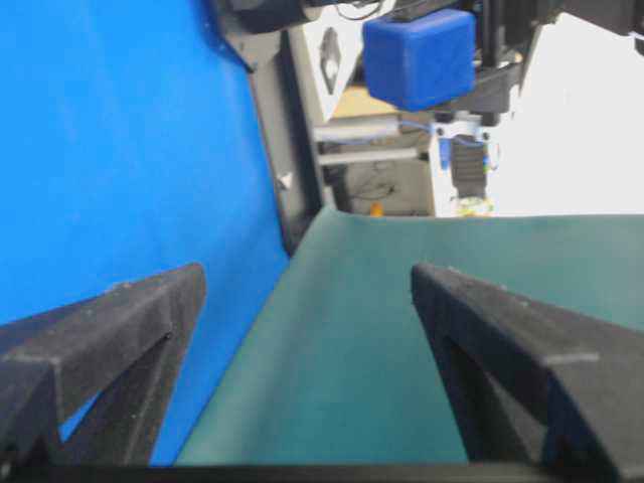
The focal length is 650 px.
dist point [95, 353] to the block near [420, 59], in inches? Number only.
9.5
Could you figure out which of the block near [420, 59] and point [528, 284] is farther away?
point [528, 284]
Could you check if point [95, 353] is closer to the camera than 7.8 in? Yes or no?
yes
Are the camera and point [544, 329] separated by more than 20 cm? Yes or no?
no
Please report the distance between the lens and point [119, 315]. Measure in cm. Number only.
11.0
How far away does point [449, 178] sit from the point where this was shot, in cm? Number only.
271.9
